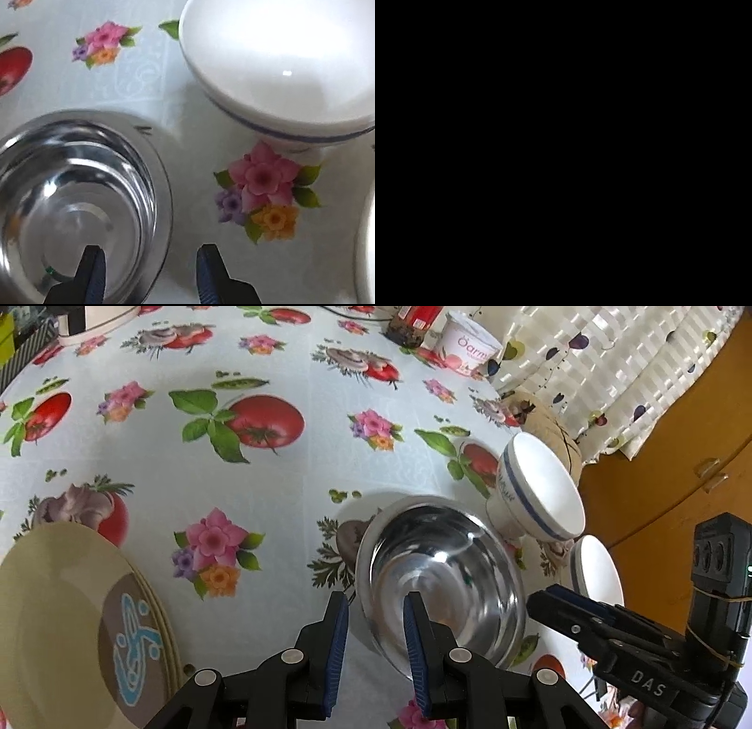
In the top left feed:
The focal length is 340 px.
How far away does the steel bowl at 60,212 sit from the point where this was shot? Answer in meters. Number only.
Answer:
0.186
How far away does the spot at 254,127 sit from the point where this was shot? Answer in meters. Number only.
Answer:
0.131
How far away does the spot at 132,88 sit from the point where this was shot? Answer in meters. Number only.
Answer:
0.232
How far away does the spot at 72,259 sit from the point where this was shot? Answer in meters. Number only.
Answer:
0.174
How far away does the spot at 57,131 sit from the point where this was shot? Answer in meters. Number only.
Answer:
0.175
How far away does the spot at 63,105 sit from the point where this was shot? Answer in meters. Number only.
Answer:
0.237
